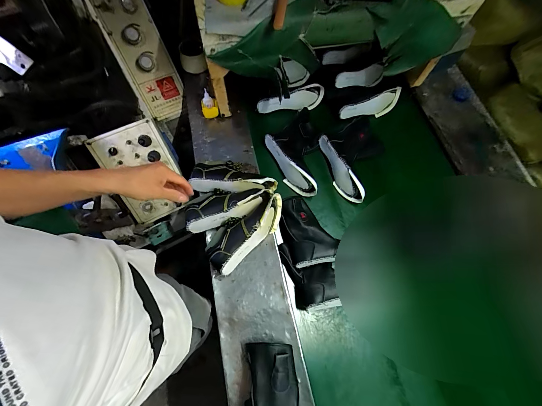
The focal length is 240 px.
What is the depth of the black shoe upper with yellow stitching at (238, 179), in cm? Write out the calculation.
Endpoints: (188, 180), (277, 181)
True size: about 30.7 cm
Apparent size = sqrt((277 - 188)^2 + (181 - 180)^2) = 89 px
Depth = focal length * true size / apparent size = 240 * 30.7 / 89 = 82.8 cm
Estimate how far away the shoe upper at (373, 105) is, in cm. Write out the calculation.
Endpoints: (339, 116), (400, 94)
True size: about 27.9 cm
Apparent size = sqrt((400 - 339)^2 + (116 - 94)^2) = 65 px
Depth = focal length * true size / apparent size = 240 * 27.9 / 65 = 103.0 cm
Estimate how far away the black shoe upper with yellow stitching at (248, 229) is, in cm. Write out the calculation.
Endpoints: (210, 264), (281, 197)
True size: about 30.6 cm
Apparent size = sqrt((281 - 210)^2 + (264 - 197)^2) = 98 px
Depth = focal length * true size / apparent size = 240 * 30.6 / 98 = 74.9 cm
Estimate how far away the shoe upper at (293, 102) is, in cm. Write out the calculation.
Endpoints: (258, 112), (324, 91)
True size: about 29.2 cm
Apparent size = sqrt((324 - 258)^2 + (112 - 91)^2) = 69 px
Depth = focal length * true size / apparent size = 240 * 29.2 / 69 = 101.6 cm
